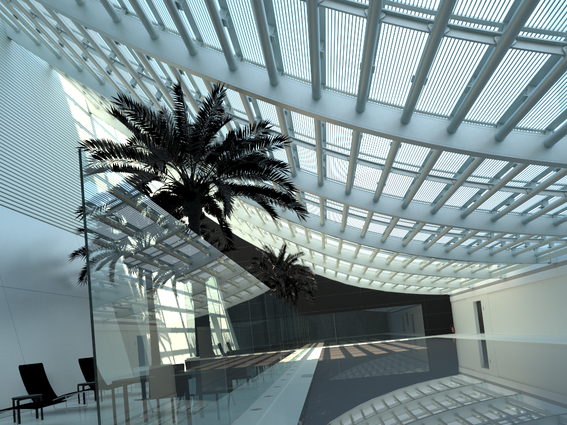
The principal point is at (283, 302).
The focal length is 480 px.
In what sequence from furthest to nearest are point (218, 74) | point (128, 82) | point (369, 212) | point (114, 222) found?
point (369, 212)
point (128, 82)
point (218, 74)
point (114, 222)

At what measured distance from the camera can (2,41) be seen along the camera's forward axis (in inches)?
673

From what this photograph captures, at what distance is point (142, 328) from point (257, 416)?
3883 millimetres

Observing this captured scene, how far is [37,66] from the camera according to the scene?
19.4 meters

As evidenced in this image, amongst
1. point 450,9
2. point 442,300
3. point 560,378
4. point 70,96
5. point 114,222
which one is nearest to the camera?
point 114,222

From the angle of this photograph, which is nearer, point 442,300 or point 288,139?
point 288,139

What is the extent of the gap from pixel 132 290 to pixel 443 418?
4308 millimetres

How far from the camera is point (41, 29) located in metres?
14.8

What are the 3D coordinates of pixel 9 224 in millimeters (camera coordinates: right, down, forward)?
(-7799, -2204, 13750)

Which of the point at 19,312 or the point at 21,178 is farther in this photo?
the point at 21,178

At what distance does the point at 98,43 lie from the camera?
13190 mm

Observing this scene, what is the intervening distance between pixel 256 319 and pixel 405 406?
4346 mm

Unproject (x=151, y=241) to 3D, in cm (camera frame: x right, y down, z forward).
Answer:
(-124, -57, 456)

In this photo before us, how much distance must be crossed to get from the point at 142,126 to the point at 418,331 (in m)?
32.1

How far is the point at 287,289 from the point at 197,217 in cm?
2705

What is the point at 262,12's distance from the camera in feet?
26.0

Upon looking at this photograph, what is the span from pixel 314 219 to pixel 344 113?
40.1ft

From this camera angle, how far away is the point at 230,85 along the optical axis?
10360 millimetres

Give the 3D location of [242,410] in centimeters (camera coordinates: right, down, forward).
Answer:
(-69, 182, 813)

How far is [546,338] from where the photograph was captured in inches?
790

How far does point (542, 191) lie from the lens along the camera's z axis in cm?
1267

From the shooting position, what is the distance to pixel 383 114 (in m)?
9.98

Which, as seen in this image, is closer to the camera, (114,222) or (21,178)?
(114,222)
